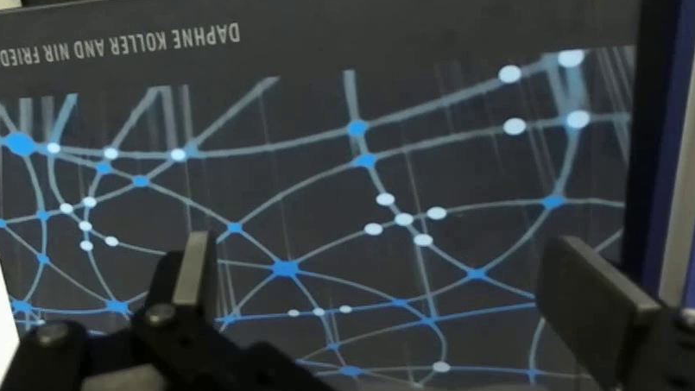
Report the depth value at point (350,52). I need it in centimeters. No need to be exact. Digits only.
16

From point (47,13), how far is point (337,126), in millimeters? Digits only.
100

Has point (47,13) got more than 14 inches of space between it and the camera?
No

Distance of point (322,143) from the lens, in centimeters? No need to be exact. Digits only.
17

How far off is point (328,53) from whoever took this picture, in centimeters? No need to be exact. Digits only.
17

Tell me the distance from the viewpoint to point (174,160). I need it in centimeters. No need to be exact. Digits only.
18

